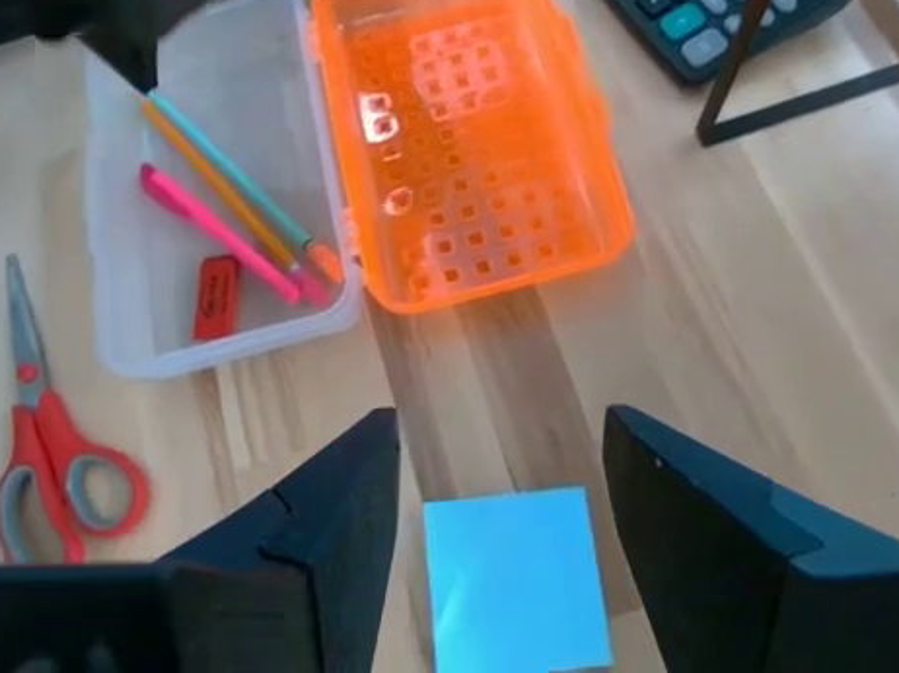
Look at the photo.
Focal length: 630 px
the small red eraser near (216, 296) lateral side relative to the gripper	left
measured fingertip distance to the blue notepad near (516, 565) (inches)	7.8
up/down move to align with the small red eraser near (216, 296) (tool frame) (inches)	1.9 down
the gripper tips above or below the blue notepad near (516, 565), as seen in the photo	above
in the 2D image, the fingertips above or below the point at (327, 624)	above
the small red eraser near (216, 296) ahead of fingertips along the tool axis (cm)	22.7
